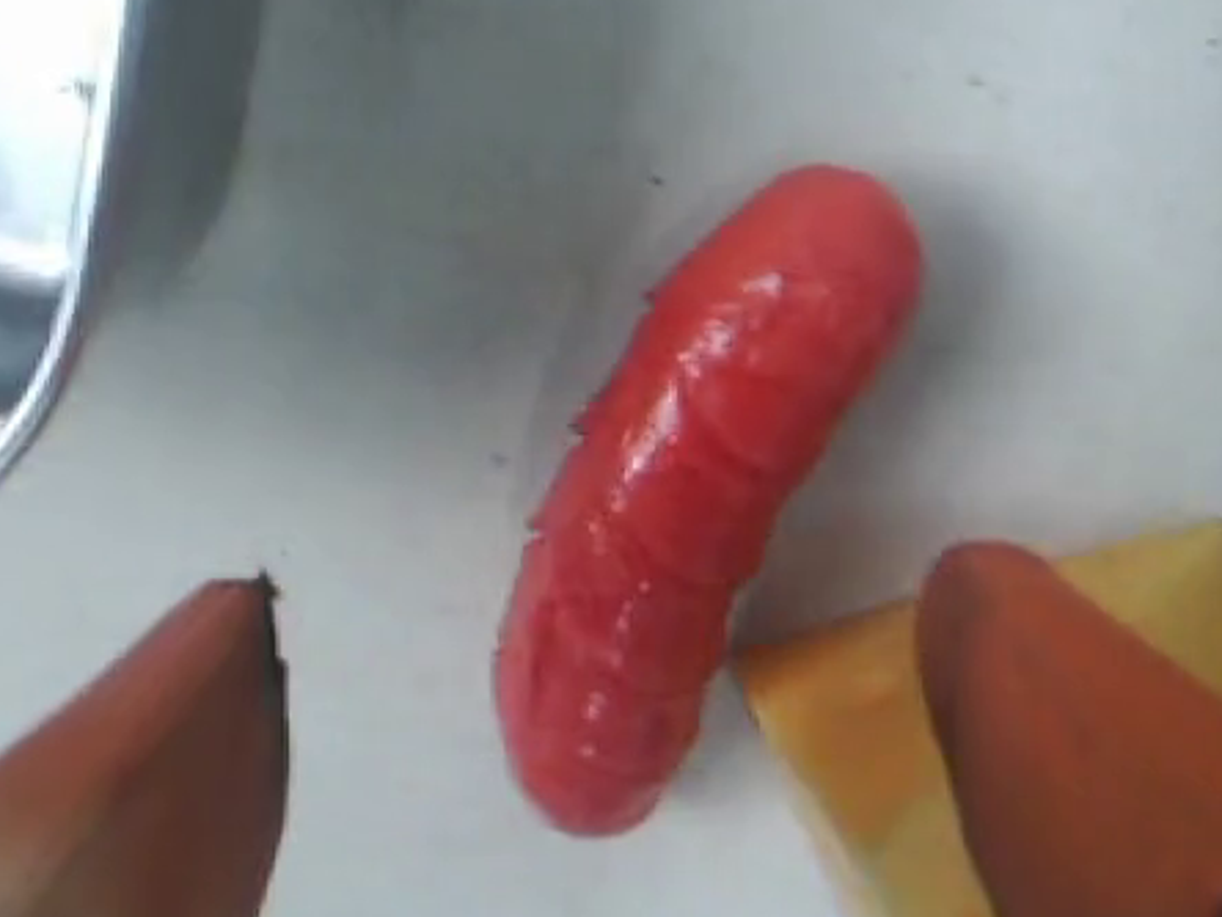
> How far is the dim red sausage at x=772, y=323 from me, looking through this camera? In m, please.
About 0.154m.
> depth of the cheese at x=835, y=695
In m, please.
About 0.168m.
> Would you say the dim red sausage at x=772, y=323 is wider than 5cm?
No.
